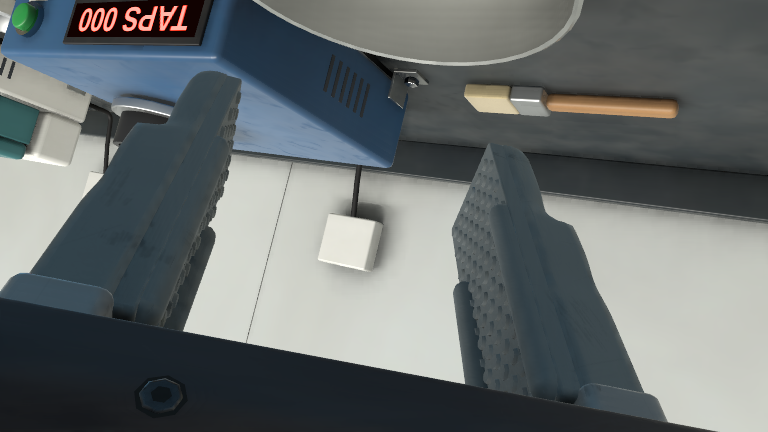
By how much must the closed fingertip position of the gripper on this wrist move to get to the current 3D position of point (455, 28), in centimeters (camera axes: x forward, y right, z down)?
(25.3, 5.4, -10.9)

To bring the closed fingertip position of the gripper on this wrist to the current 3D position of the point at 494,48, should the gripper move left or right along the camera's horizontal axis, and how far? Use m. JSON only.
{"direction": "right", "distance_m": 0.076}

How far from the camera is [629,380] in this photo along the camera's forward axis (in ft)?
0.306

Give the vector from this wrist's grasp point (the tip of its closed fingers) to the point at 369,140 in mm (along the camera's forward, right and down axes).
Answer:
(425, -6, -57)

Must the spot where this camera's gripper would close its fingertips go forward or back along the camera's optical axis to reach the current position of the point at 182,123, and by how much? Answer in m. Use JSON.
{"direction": "back", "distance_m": 0.036}

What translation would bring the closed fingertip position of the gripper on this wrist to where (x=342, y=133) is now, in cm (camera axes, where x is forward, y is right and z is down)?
(38.7, -2.9, -5.8)

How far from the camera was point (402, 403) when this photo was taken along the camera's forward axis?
66 mm

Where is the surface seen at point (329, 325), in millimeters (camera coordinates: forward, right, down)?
(880, -78, 156)

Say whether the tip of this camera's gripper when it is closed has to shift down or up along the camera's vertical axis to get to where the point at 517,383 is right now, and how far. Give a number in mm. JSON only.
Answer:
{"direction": "down", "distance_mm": 42}

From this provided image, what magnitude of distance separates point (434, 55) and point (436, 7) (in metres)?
0.034

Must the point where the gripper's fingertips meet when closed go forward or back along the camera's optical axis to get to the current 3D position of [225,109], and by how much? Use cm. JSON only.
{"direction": "back", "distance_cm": 2.6}

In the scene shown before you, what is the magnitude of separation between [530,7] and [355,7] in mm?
117

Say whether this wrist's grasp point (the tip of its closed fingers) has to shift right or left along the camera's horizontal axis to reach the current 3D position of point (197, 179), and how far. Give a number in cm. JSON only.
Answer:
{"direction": "left", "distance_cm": 2.5}

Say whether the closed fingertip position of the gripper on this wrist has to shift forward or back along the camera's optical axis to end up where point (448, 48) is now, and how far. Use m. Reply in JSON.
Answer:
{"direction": "forward", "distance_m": 0.253}

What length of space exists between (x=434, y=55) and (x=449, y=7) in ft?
0.113

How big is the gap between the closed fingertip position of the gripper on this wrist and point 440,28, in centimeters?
28.4

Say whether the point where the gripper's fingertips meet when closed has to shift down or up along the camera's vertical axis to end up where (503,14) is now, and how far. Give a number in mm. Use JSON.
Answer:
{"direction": "up", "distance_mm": 112}

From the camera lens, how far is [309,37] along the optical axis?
48.1 centimetres

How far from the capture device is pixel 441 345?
0.797 m

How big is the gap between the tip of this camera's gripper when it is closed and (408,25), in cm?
28.8
